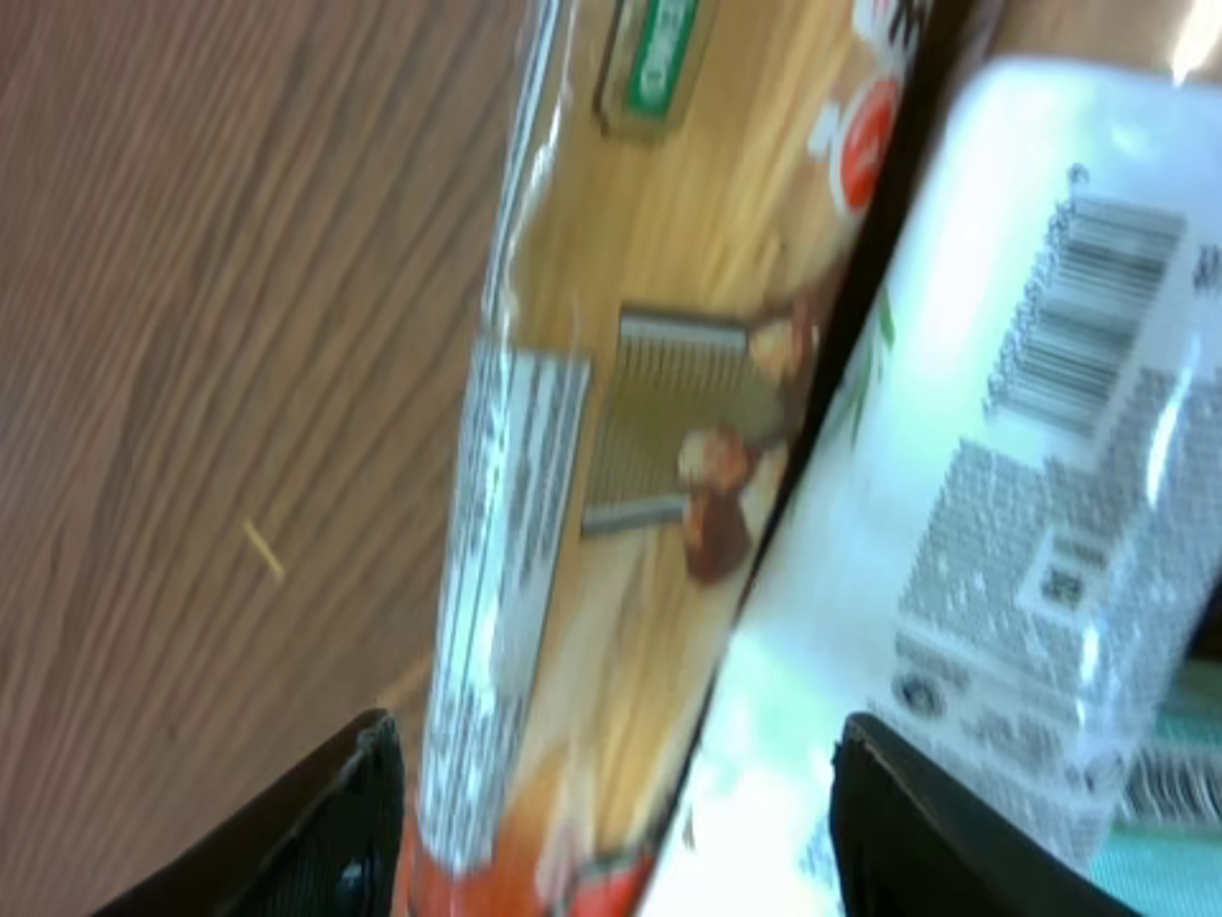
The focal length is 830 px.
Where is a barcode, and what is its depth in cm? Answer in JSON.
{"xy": [1070, 347], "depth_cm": 10.1}
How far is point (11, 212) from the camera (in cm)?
25.1
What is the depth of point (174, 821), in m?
0.293
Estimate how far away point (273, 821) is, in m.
0.068
